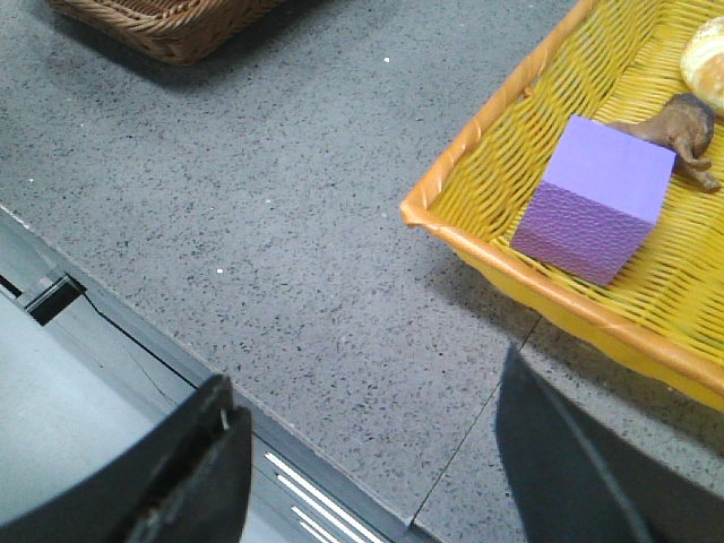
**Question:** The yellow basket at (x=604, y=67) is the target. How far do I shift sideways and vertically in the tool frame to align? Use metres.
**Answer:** 0.180 metres to the right and 0.057 metres up

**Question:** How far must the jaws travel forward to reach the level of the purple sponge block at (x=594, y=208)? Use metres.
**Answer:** 0.181 metres

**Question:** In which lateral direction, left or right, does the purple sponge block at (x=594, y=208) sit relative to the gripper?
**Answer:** right

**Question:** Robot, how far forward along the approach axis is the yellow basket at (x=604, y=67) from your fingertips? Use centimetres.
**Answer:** 35.1 centimetres

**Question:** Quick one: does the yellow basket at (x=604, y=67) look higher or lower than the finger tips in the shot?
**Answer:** higher

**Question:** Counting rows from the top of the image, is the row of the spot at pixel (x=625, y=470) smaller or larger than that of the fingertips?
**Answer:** larger

